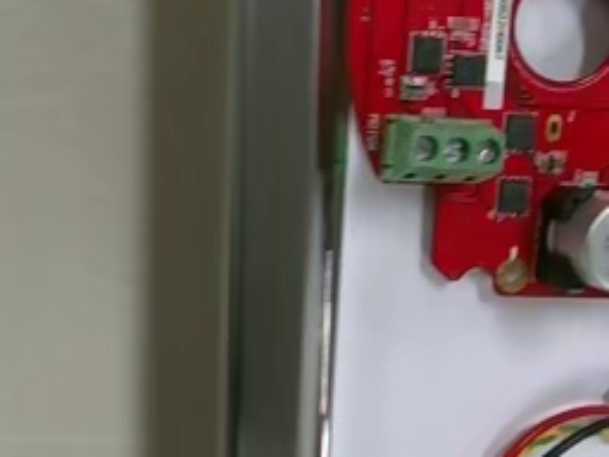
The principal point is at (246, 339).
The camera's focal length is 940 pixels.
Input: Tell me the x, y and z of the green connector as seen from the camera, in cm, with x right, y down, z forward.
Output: (2.6, -3.1, 15.2)
